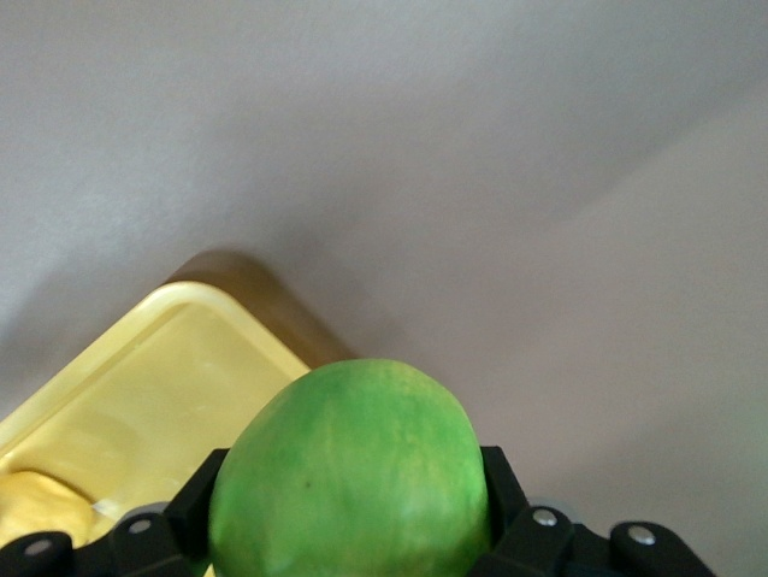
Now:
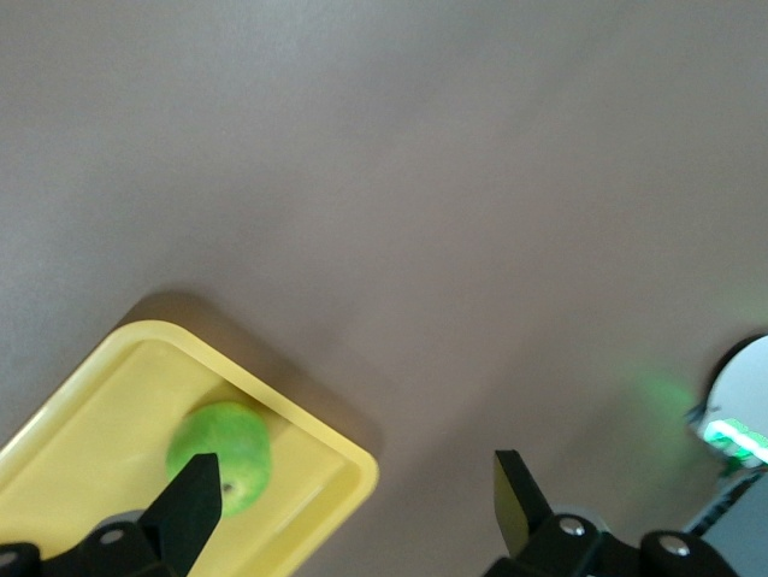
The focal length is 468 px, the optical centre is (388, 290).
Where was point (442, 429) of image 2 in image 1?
[510, 463]
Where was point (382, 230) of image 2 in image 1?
[483, 226]
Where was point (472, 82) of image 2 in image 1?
[653, 41]
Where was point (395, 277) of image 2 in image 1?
[489, 285]
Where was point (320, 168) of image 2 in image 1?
[418, 136]
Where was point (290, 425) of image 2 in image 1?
hidden
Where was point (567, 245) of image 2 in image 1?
[734, 283]
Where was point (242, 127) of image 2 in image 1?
[328, 72]
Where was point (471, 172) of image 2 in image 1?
[620, 168]
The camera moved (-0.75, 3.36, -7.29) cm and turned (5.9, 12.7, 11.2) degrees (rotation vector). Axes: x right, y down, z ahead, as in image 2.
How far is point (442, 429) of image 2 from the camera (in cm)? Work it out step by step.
Same point in image 1: (510, 463)
Lens distortion: small
With the camera's turn undone = (510, 463) rotated by (-5.9, -12.7, -11.2) degrees = (443, 494)
Shift in y = 494 - 429 = 65 px
Pixels from centre = 494 - 290 = 204 px
Depth = (focal length * move down - pixels from centre * move ahead) / shift = (468 * 3.36 - 204 * (-7.29)) / 65 = (1572.48 - (-1487.16)) / 65 = 3059.64 / 65 = 47.1 cm
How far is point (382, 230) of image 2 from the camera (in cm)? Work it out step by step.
Same point in image 1: (483, 226)
Lens distortion: small
With the camera's turn undone = (483, 226) rotated by (-5.9, -12.7, -11.2) degrees = (369, 268)
Shift in y = 268 - 230 = 38 px
Pixels from centre = 268 - 290 = -22 px
Depth = (focal length * move down - pixels from centre * move ahead) / shift = (468 * 3.36 - (-22) * (-7.29)) / 38 = (1572.48 - 160.38) / 38 = 1412.1 / 38 = 37.2 cm
